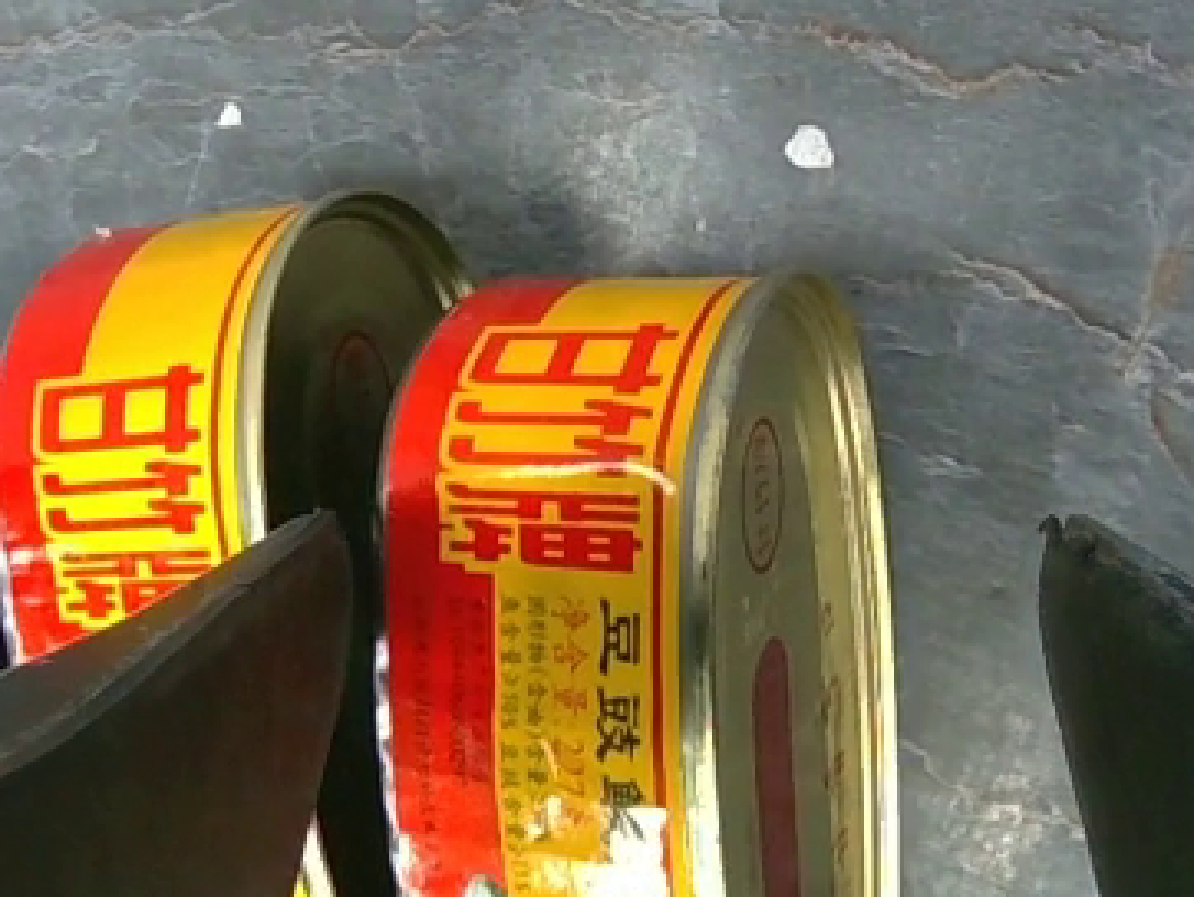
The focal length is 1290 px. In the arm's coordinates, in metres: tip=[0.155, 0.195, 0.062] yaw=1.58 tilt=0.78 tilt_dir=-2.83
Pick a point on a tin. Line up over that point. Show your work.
Tin: pixel (634, 700)
Going straight down, the gripper lands at: (689, 561)
Gap right in the image ≈ -0.002 m
Gap up in the image ≈ -0.011 m
Image right, in the arm's axes = (cos(yaw), sin(yaw)) = (cos(1.58), sin(1.58)) = (-0.009, 1.000)
Image up, in the arm's axes = (-sin(yaw), cos(yaw)) = (-1.000, -0.009)
Move = gap right × image right + gap up × image up = -0.002 × (-0.009, 1.000) + (-0.011) × (-1.000, -0.009) = (0.011, -0.002) m
New position = tip + move = (0.155, 0.195) + (0.011, -0.002) = (0.166, 0.193) m
Distance to move = √(0.011² + (-0.002)²) = 0.011 m
Lined up before the move (within 0.02 m)? 0.011 < 0.02, so yes
